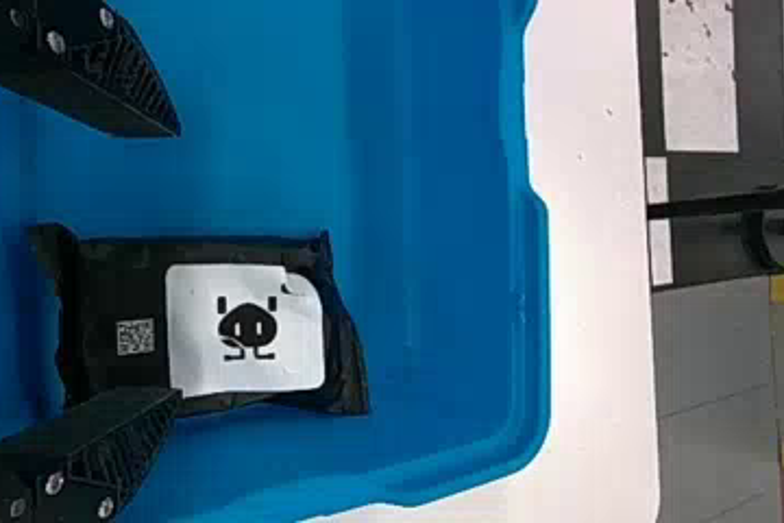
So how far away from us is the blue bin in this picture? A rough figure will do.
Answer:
Around 26cm.
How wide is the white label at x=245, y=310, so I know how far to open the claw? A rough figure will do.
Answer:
Around 6cm.
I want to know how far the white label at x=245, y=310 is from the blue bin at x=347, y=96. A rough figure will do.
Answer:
Around 13cm.
